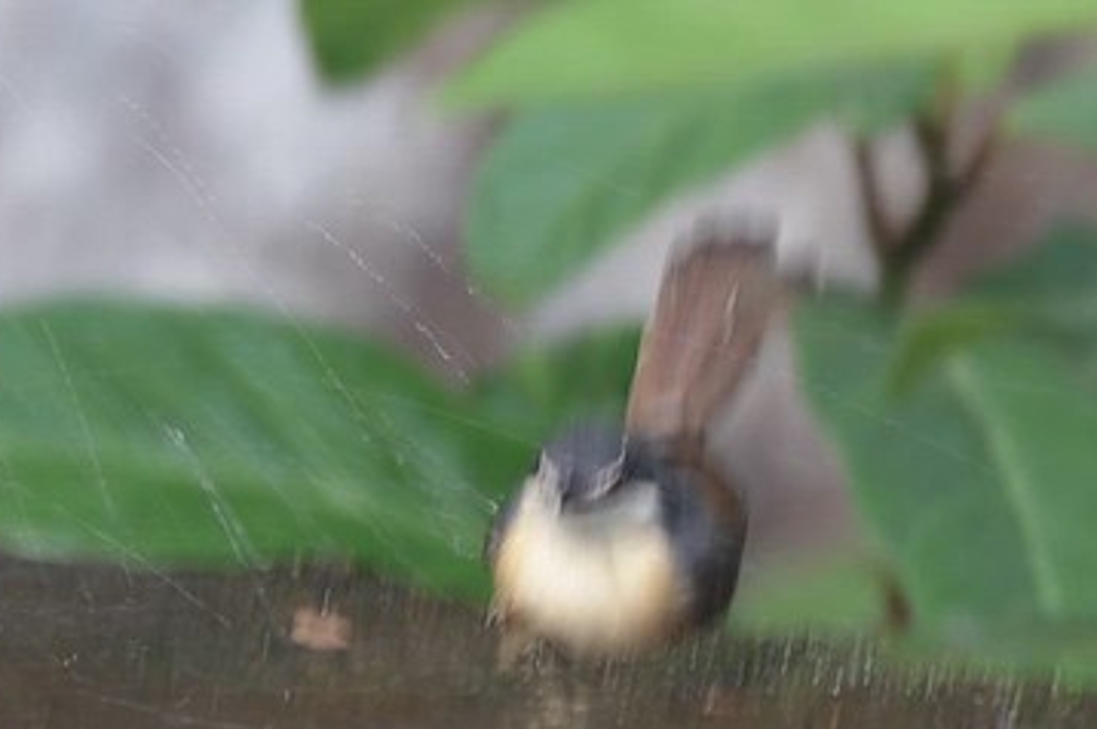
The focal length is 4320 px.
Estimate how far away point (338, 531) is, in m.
0.788
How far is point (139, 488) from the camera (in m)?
0.798
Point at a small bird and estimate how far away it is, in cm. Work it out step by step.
Pixel: (645, 476)
Endpoints: (565, 650), (752, 240)
Size in pixels = sqrt((752 - 565)^2 + (650 - 240)^2) = 451 px
Real size: about 8.0 cm
Distance from the camera = focal length * real size / size in pixels = 4320 * 8.0 / 451 = 76.6 cm
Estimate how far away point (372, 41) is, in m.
0.827
